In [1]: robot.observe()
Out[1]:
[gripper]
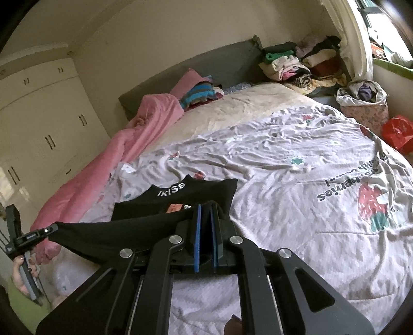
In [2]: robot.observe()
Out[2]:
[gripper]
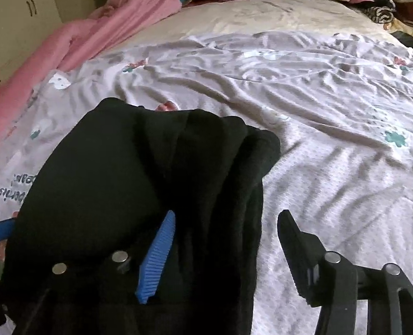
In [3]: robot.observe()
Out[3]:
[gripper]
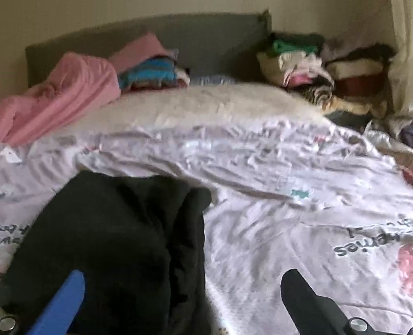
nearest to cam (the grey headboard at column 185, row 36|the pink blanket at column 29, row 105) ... The pink blanket.
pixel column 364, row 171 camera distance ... 18.0in.
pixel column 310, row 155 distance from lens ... 20.8in.
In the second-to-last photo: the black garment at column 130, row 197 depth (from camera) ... 5.3in.
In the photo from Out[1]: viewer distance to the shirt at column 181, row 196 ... 16.5in.
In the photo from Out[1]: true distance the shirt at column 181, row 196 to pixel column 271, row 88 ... 48.9in.
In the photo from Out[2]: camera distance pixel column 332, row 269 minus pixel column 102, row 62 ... -18.7in.
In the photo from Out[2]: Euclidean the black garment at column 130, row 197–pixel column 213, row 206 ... 2.2in.
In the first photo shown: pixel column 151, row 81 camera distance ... 75.0in.
